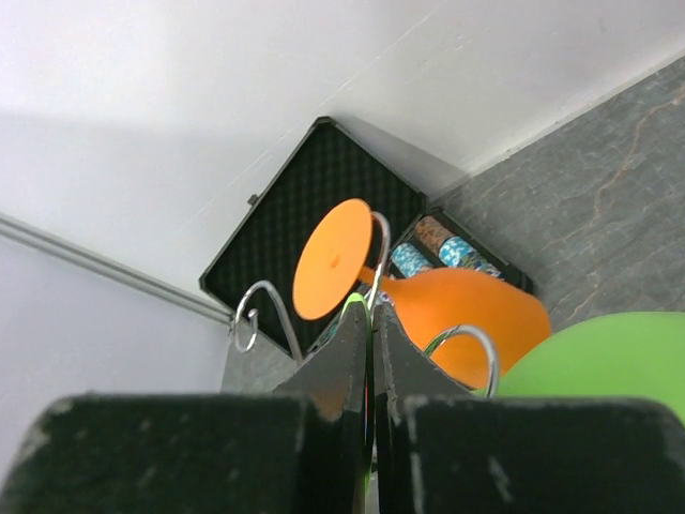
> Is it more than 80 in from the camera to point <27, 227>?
Nope.
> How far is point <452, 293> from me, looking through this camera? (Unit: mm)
The camera is 301 mm from point <452, 293>.
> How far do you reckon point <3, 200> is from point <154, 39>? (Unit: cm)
Estimated: 49 cm.
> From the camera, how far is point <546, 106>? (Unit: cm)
Around 64 cm.
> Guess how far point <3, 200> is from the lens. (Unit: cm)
Close to 89 cm.
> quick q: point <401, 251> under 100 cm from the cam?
Yep.
